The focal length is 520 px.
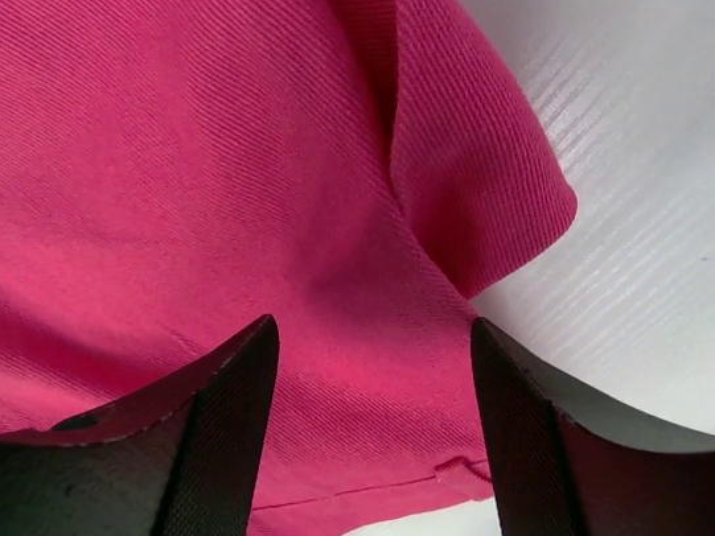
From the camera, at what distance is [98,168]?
15.4 centimetres

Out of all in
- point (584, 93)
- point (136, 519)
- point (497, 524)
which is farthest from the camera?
point (584, 93)

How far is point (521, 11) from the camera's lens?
13.2 centimetres

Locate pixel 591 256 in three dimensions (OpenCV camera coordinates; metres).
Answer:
(0.078, -0.004, 0.168)

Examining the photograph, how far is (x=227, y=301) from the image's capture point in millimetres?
176

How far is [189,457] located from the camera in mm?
78

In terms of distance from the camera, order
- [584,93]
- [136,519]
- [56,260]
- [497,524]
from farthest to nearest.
[56,260] → [584,93] → [497,524] → [136,519]

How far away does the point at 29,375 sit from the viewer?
0.638 ft

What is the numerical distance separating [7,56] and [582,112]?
6.20 inches

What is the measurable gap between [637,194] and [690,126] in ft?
0.078

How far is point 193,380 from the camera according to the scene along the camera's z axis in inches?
3.76

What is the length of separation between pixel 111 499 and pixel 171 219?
0.110m

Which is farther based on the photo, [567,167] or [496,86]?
[567,167]

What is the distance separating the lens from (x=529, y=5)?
0.430 ft

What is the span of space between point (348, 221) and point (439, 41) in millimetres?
53

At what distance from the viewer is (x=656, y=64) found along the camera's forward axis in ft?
0.440

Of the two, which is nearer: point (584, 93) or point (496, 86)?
point (496, 86)

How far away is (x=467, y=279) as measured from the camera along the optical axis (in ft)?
0.496

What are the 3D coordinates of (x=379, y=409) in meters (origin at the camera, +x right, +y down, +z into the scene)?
(0.008, 0.052, 0.191)

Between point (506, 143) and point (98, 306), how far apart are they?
0.485 feet

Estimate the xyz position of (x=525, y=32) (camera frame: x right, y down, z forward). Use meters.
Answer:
(0.045, -0.063, 0.135)

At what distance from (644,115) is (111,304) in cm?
18.1

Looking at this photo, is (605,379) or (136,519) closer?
(136,519)
